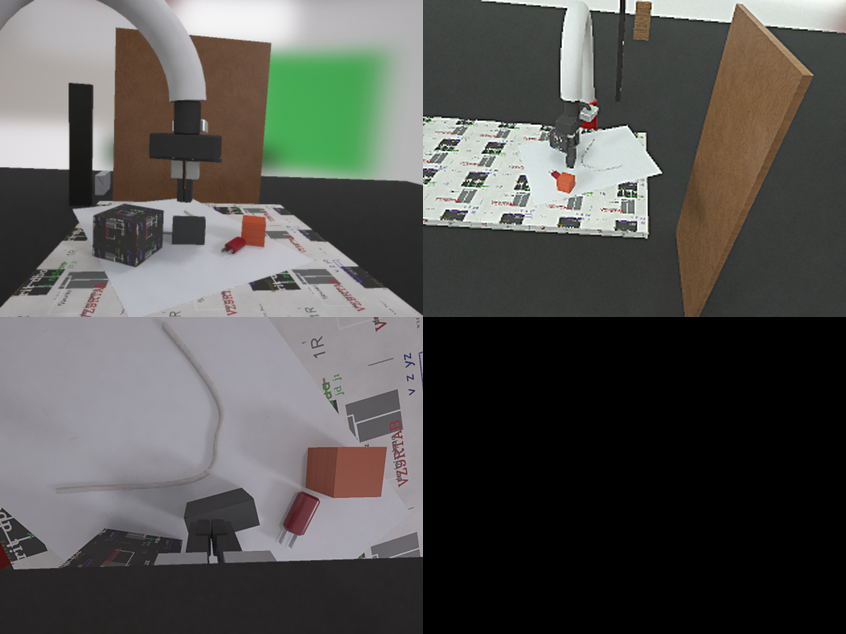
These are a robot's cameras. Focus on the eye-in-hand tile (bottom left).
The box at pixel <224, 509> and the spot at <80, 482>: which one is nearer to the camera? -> the box at pixel <224, 509>
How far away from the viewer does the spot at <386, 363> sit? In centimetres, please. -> 19.8cm
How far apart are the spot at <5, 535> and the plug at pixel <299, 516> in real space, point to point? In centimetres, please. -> 30.2cm
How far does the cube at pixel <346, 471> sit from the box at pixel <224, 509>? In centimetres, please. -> 11.0cm
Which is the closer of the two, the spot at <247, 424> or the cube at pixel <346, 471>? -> the cube at pixel <346, 471>
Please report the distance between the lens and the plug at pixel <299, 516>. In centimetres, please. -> 19.5cm
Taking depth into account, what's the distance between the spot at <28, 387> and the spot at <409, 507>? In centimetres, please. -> 42.0cm
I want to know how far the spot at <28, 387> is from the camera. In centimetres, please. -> 17.8cm
